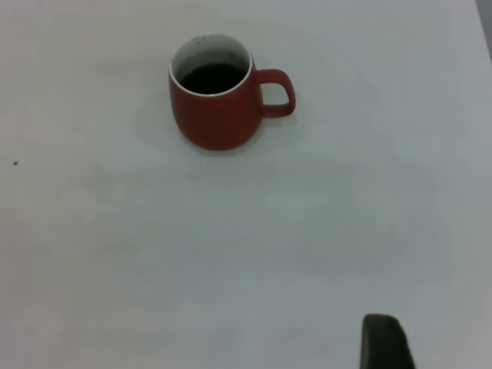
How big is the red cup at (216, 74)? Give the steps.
Real size ~ 11.3 cm
Endpoints: (193, 39), (254, 134)
Size in pixels = sqrt((254 - 193)**2 + (134 - 39)**2) = 113 px
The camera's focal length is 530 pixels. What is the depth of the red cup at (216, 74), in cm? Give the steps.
Depth = focal length * real size / size in pixels = 530 * 11.3 / 113 = 53.0 cm
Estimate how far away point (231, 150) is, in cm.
57.0
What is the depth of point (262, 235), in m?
0.522
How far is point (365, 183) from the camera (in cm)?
55.4
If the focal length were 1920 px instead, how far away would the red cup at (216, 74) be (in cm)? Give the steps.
Depth = focal length * real size / size in pixels = 1920 * 11.3 / 113 = 192.0 cm
